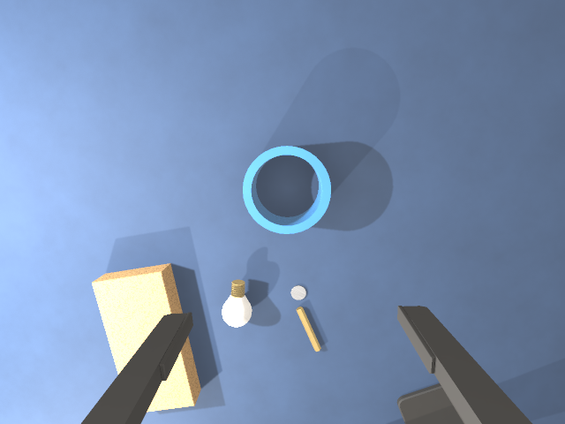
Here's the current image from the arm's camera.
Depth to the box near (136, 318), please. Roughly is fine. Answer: Roughly 40 cm.
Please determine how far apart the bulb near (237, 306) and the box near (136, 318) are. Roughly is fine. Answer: Roughly 13 cm.
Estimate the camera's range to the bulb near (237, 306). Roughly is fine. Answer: Roughly 39 cm.
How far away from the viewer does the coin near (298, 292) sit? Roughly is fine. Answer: Roughly 42 cm.
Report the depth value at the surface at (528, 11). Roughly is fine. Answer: Roughly 35 cm.
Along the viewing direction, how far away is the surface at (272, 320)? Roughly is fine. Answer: Roughly 43 cm.
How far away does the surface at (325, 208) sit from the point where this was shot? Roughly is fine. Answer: Roughly 35 cm.
